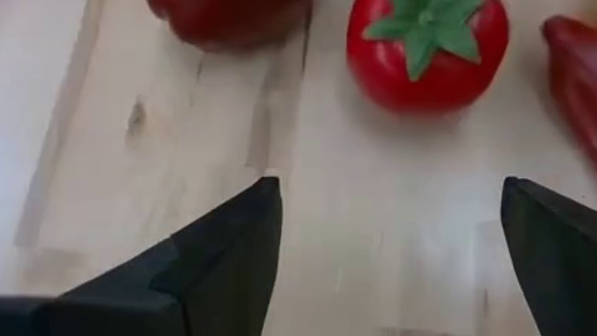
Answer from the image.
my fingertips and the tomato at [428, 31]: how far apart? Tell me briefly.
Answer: Something like 8.8 cm.
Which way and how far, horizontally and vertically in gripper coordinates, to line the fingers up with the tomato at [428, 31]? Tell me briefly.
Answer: Move the gripper 1.9 cm right and 2.3 cm up.
